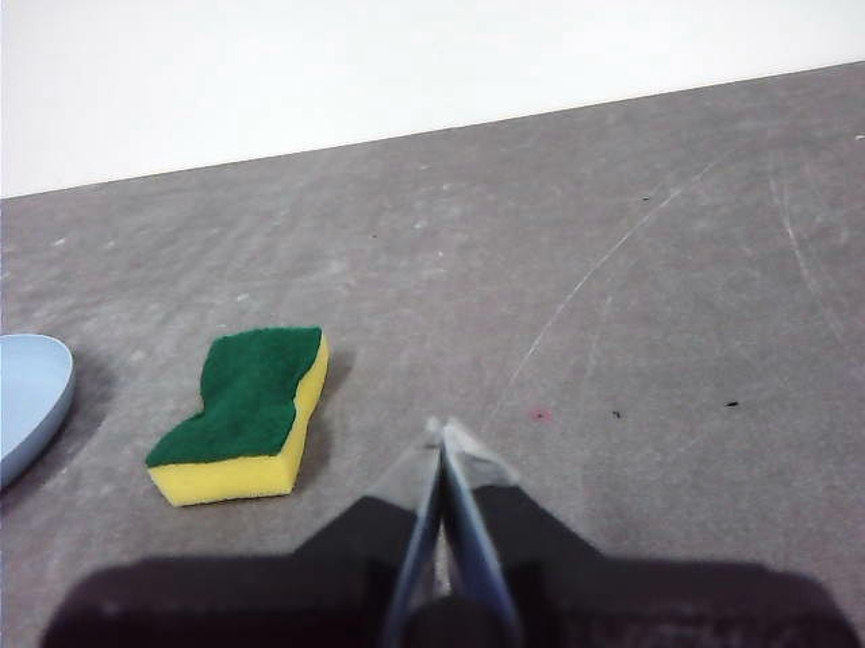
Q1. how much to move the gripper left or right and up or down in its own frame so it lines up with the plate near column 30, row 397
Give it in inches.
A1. To center the plate near column 30, row 397 on the tool axis, the gripper moves 10.3 in left and 4.4 in down.

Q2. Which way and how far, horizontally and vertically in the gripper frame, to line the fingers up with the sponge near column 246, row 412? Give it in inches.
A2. Move the gripper 3.8 in left and 3.0 in down.

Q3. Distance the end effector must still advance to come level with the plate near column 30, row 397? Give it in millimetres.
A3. 230 mm more.

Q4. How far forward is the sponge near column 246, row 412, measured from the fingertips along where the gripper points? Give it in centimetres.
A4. The sponge near column 246, row 412: 14.8 cm.

